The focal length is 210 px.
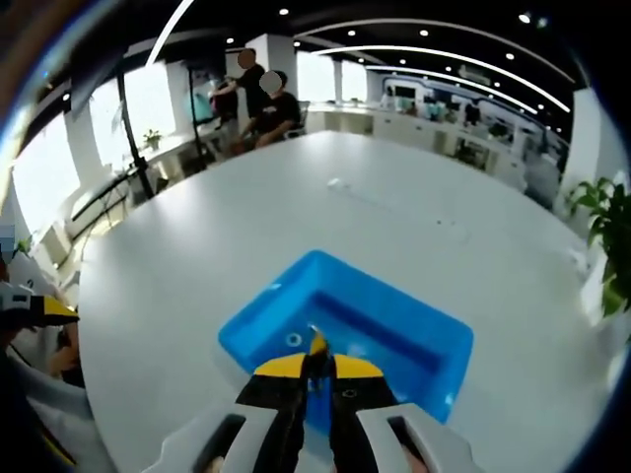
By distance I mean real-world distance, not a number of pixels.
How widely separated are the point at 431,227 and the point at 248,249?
0.294m

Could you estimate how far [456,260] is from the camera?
25.7 cm

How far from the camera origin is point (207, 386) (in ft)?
0.475

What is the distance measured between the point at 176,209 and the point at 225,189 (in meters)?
0.128

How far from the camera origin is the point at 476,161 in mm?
2909

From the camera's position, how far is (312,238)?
0.299 metres

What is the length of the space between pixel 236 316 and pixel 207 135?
6.827 feet

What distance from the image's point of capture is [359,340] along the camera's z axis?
0.182 m

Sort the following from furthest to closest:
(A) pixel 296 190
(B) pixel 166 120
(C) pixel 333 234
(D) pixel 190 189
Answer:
(B) pixel 166 120, (D) pixel 190 189, (A) pixel 296 190, (C) pixel 333 234

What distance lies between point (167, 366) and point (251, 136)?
206.9cm

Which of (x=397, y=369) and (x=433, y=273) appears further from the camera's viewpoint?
(x=433, y=273)

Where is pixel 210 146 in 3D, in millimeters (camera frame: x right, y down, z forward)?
(-1084, -1062, 1711)

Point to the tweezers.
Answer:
(315,344)

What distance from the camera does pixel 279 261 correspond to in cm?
26.7

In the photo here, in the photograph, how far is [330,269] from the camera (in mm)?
195

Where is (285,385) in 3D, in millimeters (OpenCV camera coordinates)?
(-13, 52, 68)

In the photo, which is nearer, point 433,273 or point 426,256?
point 433,273

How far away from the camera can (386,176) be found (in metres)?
0.470
